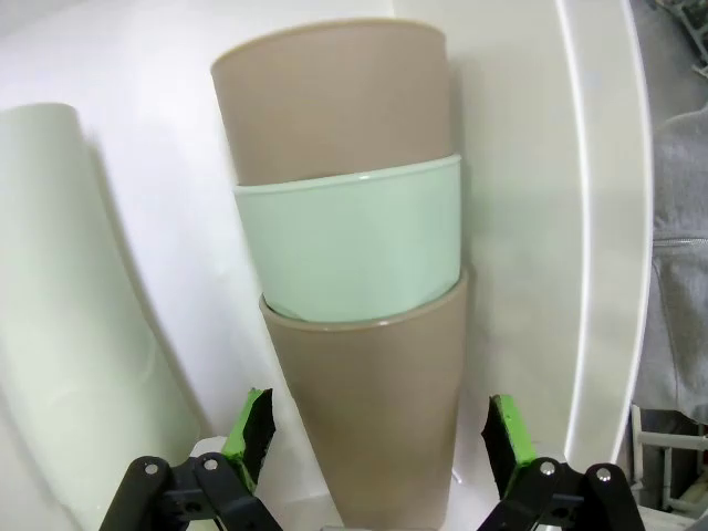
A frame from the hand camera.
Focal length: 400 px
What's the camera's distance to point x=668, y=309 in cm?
About 39.7 cm.
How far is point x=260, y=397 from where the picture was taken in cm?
About 13.5 cm.
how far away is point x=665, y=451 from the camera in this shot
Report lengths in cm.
About 152.3 cm.
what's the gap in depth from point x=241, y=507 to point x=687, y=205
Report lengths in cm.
About 24.6 cm.
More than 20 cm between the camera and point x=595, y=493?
No.
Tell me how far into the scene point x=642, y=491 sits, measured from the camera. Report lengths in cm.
About 147.1 cm.
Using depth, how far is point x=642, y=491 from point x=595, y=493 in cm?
About 229.2 cm.
